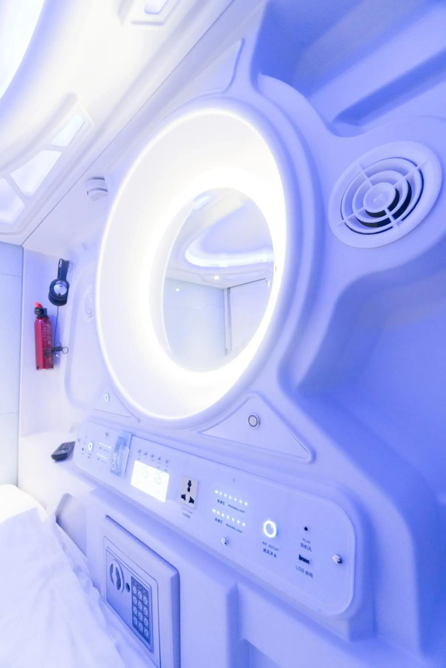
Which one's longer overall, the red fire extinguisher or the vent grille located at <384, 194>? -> It'd be the red fire extinguisher.
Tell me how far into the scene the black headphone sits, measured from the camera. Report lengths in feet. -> Its depth is about 4.5 feet.
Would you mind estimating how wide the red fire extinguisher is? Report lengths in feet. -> 0.2 feet wide.
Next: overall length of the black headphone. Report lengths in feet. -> Best guess, 0.5 feet.
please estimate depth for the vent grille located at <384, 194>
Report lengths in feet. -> Roughly 1.7 feet from the viewpoint.
